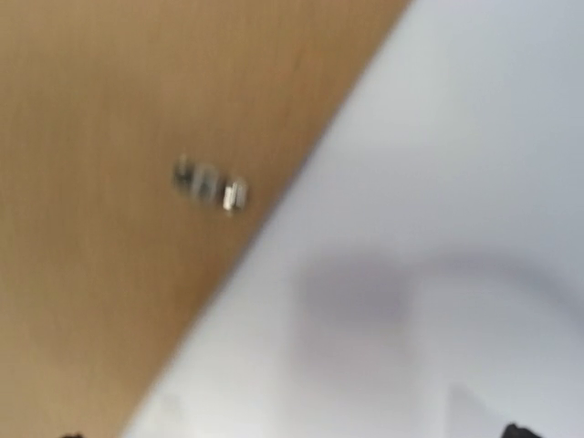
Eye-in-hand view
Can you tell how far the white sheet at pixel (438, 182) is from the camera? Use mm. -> 152 mm from the camera.
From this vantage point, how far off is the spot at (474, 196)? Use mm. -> It's 152 mm away.
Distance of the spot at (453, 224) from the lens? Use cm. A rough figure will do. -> That's 15 cm.
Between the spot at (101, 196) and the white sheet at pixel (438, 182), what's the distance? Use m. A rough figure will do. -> Straight line: 0.11 m.
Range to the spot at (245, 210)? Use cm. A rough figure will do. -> It's roughly 14 cm from the lens.
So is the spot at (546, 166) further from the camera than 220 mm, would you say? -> No
